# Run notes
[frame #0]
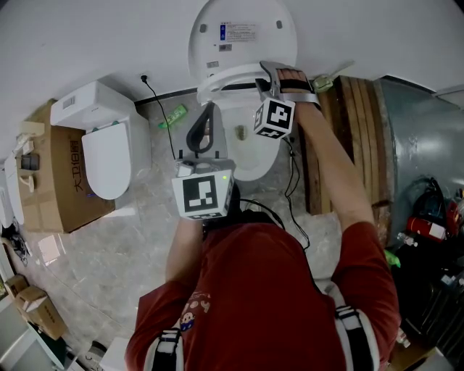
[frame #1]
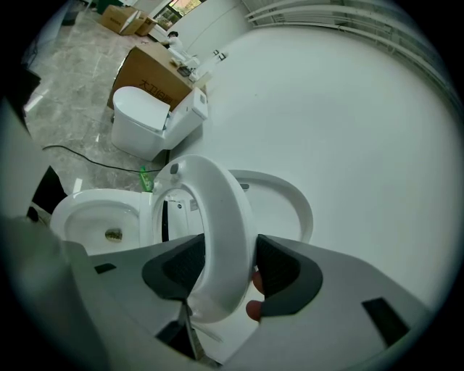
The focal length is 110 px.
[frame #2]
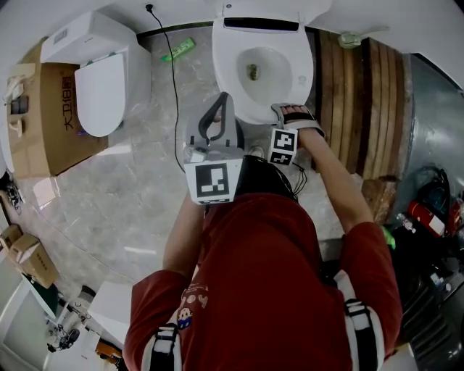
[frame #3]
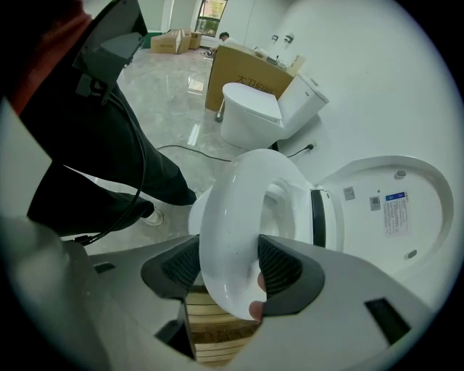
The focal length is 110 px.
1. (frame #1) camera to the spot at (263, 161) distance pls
It's 44.4 centimeters away.
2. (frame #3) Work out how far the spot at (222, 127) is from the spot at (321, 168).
About 79.8 centimeters apart.
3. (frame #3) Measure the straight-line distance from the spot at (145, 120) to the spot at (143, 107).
Estimated: 22.3 centimeters.
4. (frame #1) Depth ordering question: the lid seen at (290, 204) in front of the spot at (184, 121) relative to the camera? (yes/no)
Yes
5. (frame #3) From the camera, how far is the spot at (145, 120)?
I'd say 75.7 centimeters.
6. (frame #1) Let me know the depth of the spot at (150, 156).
I'd say 83.5 centimeters.
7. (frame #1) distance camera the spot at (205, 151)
Close to 69.0 centimeters.
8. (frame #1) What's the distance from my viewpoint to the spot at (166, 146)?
Depth: 76.2 centimeters.
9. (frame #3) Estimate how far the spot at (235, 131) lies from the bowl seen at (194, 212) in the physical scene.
I get 70.9 centimeters.
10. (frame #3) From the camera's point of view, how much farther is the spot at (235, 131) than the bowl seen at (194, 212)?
Close to 49.0 centimeters.
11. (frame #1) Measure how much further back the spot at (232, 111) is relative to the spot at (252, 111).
Estimated 9.9 centimeters.
